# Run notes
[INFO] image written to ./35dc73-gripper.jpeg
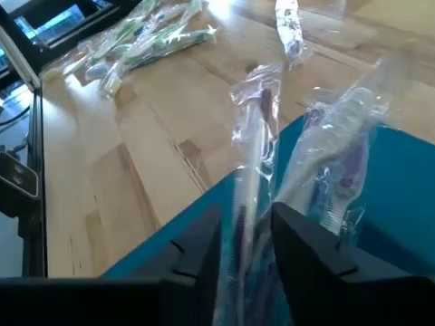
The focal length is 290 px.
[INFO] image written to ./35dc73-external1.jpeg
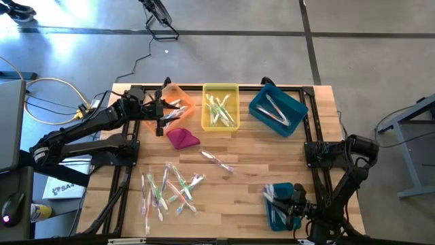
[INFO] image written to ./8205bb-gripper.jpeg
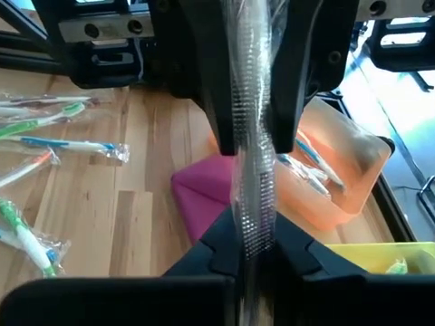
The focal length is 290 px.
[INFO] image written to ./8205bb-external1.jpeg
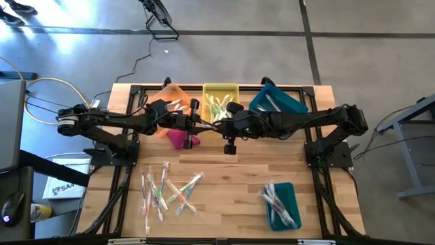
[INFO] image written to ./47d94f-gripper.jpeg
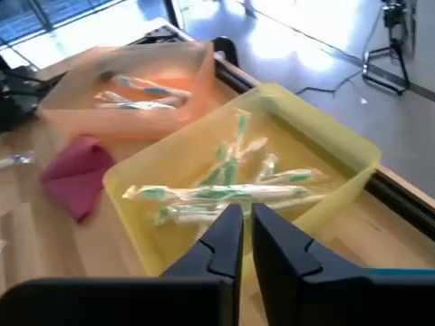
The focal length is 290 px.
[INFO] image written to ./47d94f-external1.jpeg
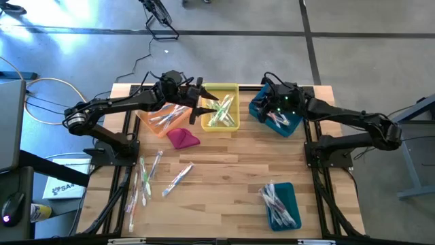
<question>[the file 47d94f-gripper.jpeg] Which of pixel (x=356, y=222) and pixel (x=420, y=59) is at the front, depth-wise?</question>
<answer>pixel (x=356, y=222)</answer>
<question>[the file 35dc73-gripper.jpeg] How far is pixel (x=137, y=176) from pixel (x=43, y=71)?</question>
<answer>That's roughly 46.4 centimeters.</answer>
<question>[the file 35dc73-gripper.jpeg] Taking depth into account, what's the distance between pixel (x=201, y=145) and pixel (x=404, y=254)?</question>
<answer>16.9 centimeters</answer>
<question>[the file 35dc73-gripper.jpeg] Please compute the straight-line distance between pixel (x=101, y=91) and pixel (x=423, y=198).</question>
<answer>I get 38.7 centimeters.</answer>
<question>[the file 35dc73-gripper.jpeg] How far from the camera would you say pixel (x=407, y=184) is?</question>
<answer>Maybe 15.9 centimeters.</answer>
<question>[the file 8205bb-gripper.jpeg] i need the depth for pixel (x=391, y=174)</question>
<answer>It's 184.9 centimeters away.</answer>
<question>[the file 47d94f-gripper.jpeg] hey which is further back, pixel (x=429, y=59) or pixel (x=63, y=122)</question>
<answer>It's pixel (x=429, y=59).</answer>
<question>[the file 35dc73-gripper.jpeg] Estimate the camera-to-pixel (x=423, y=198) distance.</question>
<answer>15.2 centimeters or so.</answer>
